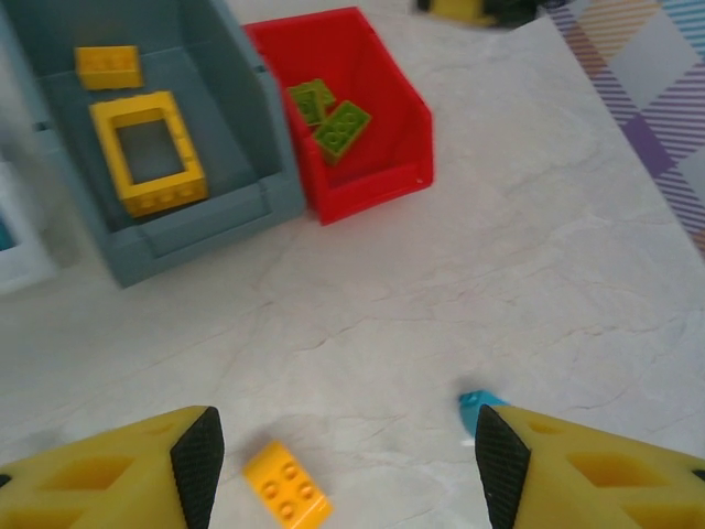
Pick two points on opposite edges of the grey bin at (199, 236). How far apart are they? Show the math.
Real span ~ 15.2 cm
Edge pixels: (44, 152), (261, 61)
Span in pixels = sqrt((261 - 44)**2 + (152 - 61)**2) = 235 px
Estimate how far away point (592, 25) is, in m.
0.616
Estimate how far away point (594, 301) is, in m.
0.429
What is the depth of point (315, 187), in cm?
34.8
